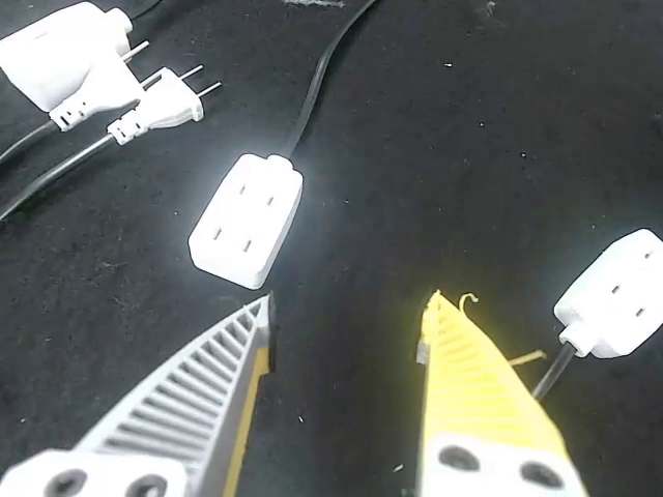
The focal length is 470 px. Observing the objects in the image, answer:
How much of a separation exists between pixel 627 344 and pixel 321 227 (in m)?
0.124

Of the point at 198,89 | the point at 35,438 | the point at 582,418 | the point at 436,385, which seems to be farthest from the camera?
the point at 198,89

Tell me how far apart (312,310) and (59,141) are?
13.1 centimetres

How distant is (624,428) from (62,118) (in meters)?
0.257

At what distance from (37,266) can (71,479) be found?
137 millimetres

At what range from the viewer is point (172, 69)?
0.746 feet

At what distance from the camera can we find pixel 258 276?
0.570 feet

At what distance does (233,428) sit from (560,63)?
0.264 m

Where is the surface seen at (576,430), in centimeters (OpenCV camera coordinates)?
(9.7, 7.1, 17.8)

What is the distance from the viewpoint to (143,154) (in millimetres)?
207

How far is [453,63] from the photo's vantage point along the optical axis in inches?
9.97

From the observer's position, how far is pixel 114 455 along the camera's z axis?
7.4cm

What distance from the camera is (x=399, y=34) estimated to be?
258 millimetres

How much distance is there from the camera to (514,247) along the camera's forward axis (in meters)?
0.208

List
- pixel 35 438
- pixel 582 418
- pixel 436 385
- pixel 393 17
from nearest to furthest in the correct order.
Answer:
1. pixel 436 385
2. pixel 35 438
3. pixel 582 418
4. pixel 393 17

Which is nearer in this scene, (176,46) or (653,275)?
(653,275)

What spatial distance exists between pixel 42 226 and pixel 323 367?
0.408ft

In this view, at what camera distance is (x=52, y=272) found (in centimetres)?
18.2

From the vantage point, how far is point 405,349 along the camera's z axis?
18.4 centimetres

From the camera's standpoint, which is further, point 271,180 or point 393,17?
point 393,17

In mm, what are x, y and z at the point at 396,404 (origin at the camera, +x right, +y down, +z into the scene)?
(28, 60, 175)

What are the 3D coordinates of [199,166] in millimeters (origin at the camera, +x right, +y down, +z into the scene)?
(-53, -33, 207)

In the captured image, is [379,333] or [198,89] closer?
[379,333]
